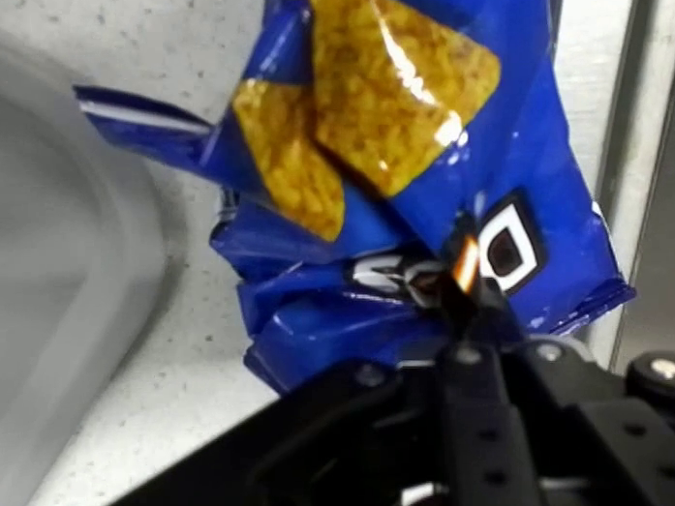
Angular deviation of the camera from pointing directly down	30 deg
